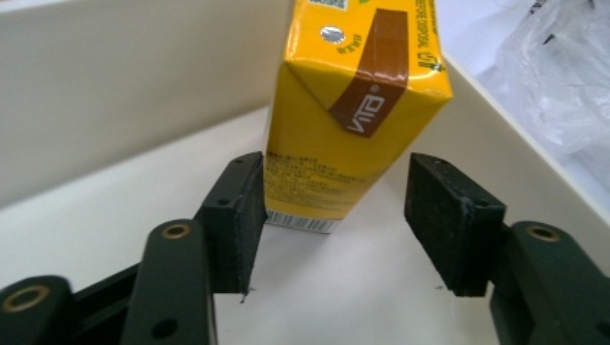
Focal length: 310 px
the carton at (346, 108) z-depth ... 8 centimeters.
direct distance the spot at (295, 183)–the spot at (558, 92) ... 21 centimeters.
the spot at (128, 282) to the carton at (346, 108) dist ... 6 centimeters.
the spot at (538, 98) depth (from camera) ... 20 centimeters.
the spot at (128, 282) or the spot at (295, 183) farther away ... The spot at (295, 183).
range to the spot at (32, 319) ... 5 centimeters.
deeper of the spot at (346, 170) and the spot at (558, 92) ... The spot at (558, 92).
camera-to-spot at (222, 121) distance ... 19 centimeters.
